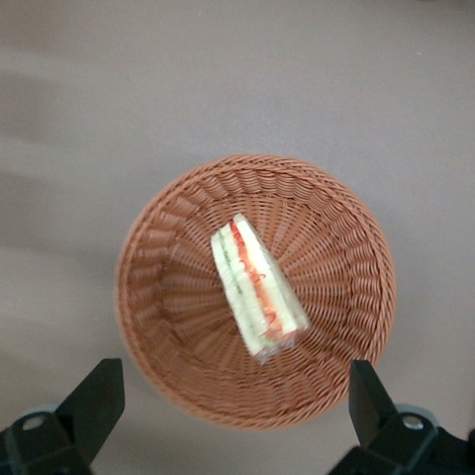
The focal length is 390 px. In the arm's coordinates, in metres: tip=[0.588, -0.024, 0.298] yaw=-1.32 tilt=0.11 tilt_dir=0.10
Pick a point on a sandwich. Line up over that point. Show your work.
Sandwich: pixel (256, 287)
Spot straight below the gripper: (250, 287)
Error right in the image ≈ 0.006 m
Error up in the image ≈ -0.001 m
Image right, in the arm's axes = (cos(yaw), sin(yaw)) = (cos(-1.32), sin(-1.32)) = (0.248, -0.969)
Image up, in the arm's axes = (-sin(yaw), cos(yaw)) = (0.969, 0.248)
Move = error right × image right + error up × image up = 0.006 × (0.248, -0.969) + (-0.001) × (0.969, 0.248) = (0.001, -0.006) m
New position = tip + move = (0.588, -0.024) + (0.001, -0.006) = (0.589, -0.030) m
Distance to move = √(0.001² + (-0.006)²) = 0.006 m
Lined up before moving (within 0.02 m)? 0.006 < 0.02, so yes
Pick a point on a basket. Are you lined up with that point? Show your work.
Basket: pixel (161, 328)
Spot straight below the gripper: (250, 287)
Error right in the image ≈ -0.104 m
Error up in the image ≈ -0.060 m
Image right, in the arm's axes = (cos(yaw), sin(yaw)) = (cos(-1.32), sin(-1.32)) = (0.248, -0.969)
Image up, in the arm's axes = (-sin(yaw), cos(yaw)) = (0.969, 0.248)
Move = error right × image right + error up × image up = -0.104 × (0.248, -0.969) + (-0.060) × (0.969, 0.248) = (-0.084, 0.086) m
New position = tip + move = (0.588, -0.024) + (-0.084, 0.086) = (0.504, 0.062) m
Distance to move = √((-0.084)² + 0.086²) = 0.120 m
Lined up (within 0.02 m)? 0.120 ≥ 0.02, so no
